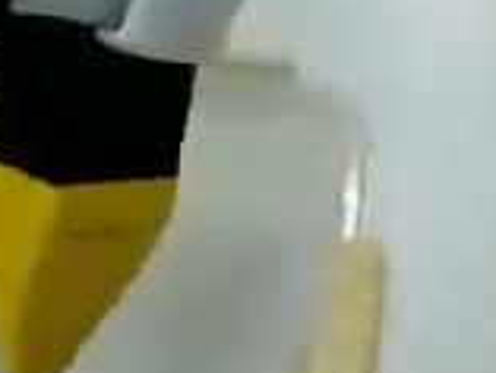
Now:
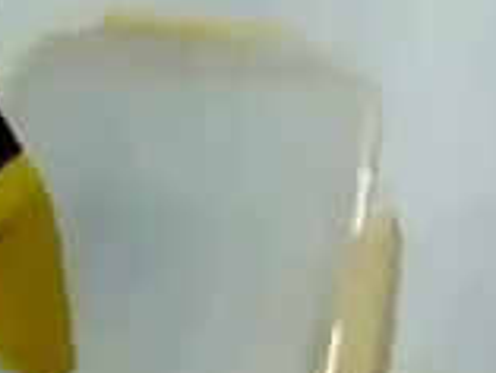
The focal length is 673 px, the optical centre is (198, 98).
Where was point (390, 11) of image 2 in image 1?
[384, 47]
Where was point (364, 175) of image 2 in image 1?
[352, 198]
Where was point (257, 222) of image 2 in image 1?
[251, 243]
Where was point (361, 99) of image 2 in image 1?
[355, 130]
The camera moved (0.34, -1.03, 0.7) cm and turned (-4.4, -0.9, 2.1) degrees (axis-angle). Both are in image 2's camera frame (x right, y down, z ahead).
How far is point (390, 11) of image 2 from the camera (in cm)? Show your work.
Same point in image 1: (384, 47)
Lens distortion: too large to triangulate
Depth: about 29.1 cm
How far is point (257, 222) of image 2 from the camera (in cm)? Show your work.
Same point in image 1: (251, 243)
Lens distortion: small
With the camera's turn undone = (251, 243) rotated by (4.4, 0.9, -2.1) degrees = (265, 188)
Disparity in y = 188 - 222 = -34 px
Pixels from centre = 188 - 98 = 90 px
Depth = (focal length * move down - pixels from centre * move ahead) / disparity = (673 * (-1.03) - 90 * 0.7) / (-34) = (-693.19 - 63) / (-34) = -756.19 / (-34) = 22.2 cm
